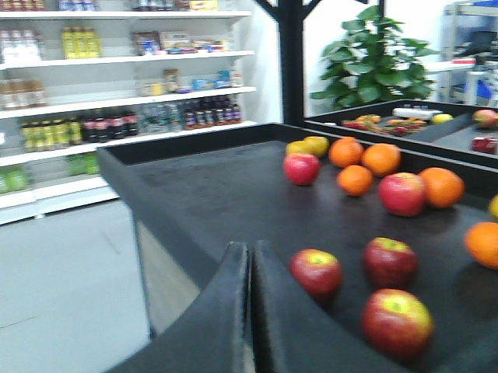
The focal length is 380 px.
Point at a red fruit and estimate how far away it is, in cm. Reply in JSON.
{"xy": [401, 189], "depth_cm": 80.6}
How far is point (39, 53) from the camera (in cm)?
252.0
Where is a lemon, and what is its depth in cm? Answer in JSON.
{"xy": [319, 143], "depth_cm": 127.2}
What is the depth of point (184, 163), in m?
1.303
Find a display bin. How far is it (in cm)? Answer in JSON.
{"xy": [208, 190], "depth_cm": 104.4}
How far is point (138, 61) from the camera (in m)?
2.814
